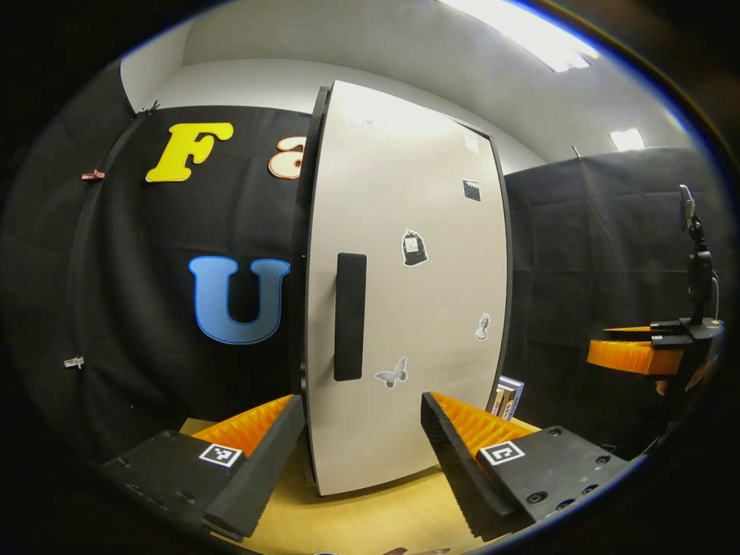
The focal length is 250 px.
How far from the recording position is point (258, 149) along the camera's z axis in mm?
692

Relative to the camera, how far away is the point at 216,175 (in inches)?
24.77

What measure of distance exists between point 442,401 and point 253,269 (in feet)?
2.252

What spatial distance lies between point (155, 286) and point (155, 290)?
1.6cm

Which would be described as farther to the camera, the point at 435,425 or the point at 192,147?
the point at 192,147

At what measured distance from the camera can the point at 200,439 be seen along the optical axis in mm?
60

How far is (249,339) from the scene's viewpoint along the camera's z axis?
0.656 meters

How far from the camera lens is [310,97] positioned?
0.781 metres

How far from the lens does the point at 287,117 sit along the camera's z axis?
29.07 inches

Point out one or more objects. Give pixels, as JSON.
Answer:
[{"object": "handle", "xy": [349, 316]}, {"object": "door", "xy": [408, 308]}]

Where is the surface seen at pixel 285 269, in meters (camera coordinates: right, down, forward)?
(-0.256, -0.028, 0.718)

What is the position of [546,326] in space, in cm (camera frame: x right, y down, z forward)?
(80.2, 24.5, 88.6)

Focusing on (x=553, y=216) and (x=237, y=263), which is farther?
(x=553, y=216)

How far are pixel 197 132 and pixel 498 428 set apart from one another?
3.599 feet

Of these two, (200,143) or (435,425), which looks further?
(200,143)

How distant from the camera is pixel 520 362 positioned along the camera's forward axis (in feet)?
3.140

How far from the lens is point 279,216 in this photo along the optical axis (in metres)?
0.719

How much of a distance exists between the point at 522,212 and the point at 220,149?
4.540 feet
